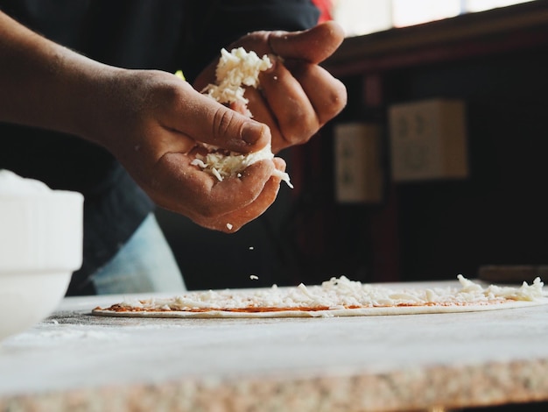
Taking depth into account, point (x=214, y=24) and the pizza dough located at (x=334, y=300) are 18.1 inches apart.
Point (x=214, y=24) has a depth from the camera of 45.8 inches.
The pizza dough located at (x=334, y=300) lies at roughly 31.1 inches from the camera.
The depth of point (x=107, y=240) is 44.8 inches.
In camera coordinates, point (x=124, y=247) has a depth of 45.7 inches.
